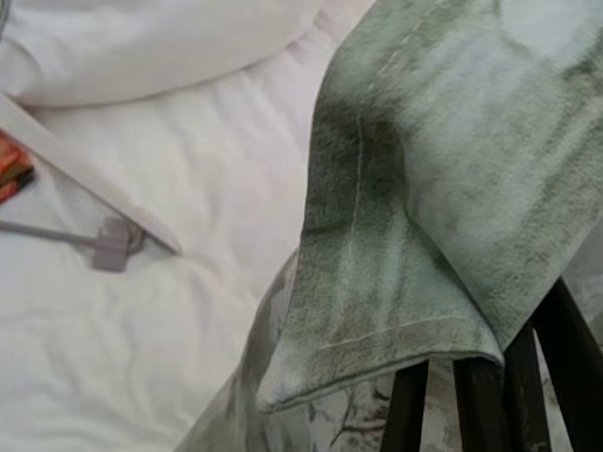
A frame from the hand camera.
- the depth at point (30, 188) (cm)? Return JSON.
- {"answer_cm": 78.5}
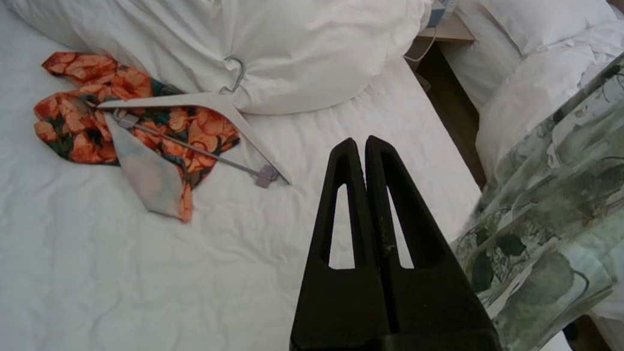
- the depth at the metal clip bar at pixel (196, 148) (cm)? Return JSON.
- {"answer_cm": 86.8}
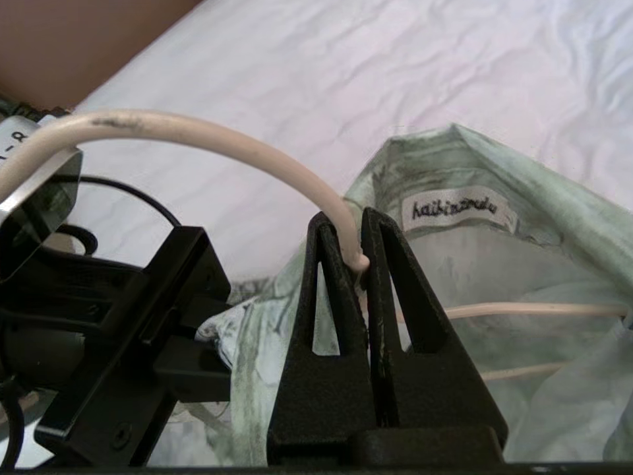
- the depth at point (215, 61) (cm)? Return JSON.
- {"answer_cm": 67.4}
